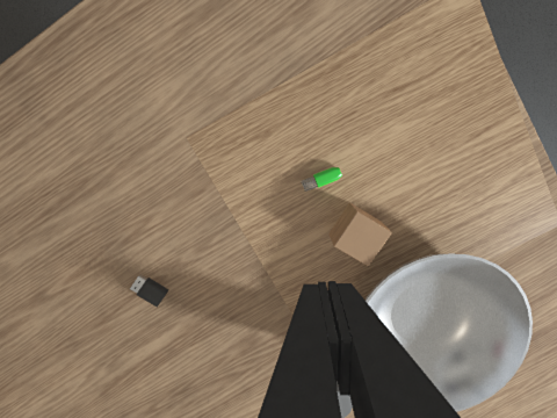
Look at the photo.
Checking: how far is the block at pixel x=359, y=235 from my camera right now?
0.368 metres
Is the spot at x=118, y=67 more in the foreground than the spot at x=199, y=338?
yes
Is the bowl at pixel x=457, y=323 in excess of 0.7 metres from the lens?
no
What's the distance to the plug at pixel x=322, y=178 from the camera position?
0.384 metres
For this image, is the spot at x=106, y=116 less than 0.51 metres away from the camera?
yes
Which one is closer to the lens, the spot at x=413, y=319 or the spot at x=123, y=33, in this image?
the spot at x=123, y=33
Give me the depth of the spot at x=180, y=167.
0.397 metres
what's the real distance the bowl at pixel x=457, y=323 to the plug at pixel x=322, y=178
0.250 metres
